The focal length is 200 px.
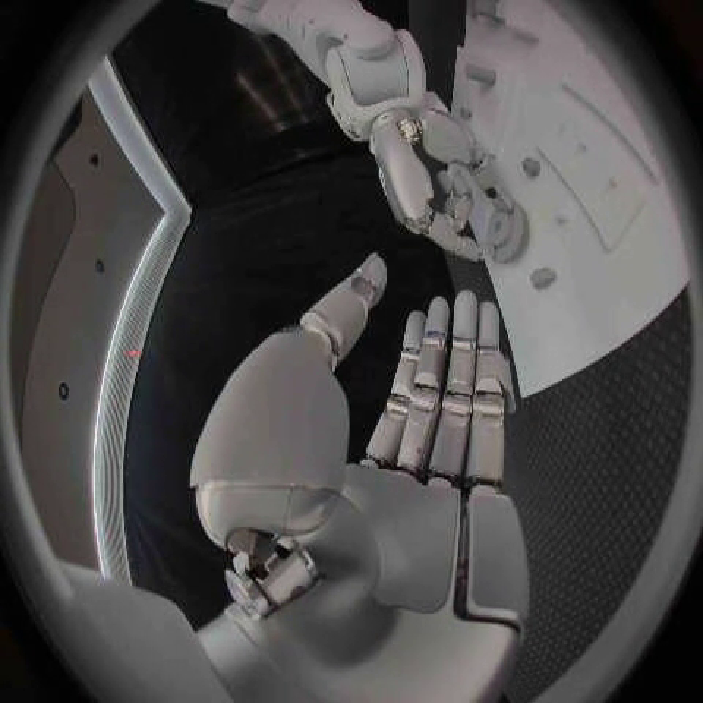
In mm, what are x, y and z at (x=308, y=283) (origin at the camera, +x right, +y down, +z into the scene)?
(-214, -248, 865)

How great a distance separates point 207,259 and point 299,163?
3.026 feet

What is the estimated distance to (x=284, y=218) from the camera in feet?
3.560

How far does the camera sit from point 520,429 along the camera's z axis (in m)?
0.207

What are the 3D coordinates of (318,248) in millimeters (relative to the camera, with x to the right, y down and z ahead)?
(-188, -422, 951)

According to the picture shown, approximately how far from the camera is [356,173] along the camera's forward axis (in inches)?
48.14

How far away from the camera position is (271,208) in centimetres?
115.3

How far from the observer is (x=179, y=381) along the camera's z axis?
2.345 feet

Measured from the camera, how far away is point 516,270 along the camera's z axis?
0.194m

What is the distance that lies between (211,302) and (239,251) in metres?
0.310

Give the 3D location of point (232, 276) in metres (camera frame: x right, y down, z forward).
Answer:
(-0.673, -0.332, 0.934)

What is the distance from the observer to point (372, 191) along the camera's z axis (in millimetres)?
1117

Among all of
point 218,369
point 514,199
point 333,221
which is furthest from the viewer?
point 333,221

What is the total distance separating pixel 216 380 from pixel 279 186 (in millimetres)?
1232

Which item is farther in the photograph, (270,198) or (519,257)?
(270,198)

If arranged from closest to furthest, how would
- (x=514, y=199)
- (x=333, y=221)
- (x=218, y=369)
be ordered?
(x=514, y=199) < (x=218, y=369) < (x=333, y=221)

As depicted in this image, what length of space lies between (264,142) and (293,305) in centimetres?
116.4

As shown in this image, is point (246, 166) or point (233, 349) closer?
point (233, 349)

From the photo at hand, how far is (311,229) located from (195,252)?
0.881 m

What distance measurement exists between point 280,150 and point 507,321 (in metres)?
1.692

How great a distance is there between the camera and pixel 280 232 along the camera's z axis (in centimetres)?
104.0

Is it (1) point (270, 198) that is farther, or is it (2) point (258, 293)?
(1) point (270, 198)

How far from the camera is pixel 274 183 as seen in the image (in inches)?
50.56
